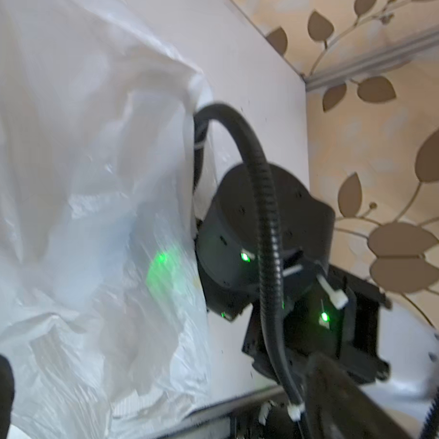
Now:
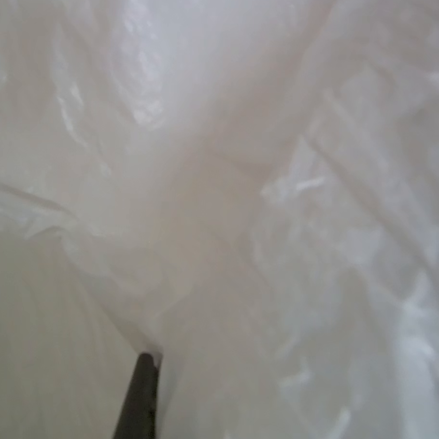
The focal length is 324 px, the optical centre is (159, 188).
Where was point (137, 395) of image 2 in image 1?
on the gripper
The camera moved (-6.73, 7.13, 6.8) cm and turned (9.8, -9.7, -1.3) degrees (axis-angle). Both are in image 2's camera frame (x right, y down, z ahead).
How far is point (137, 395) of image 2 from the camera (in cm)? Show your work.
Match in image 1: it moves with the camera, so can't triangulate
Depth by eye ≈ 7.6 cm
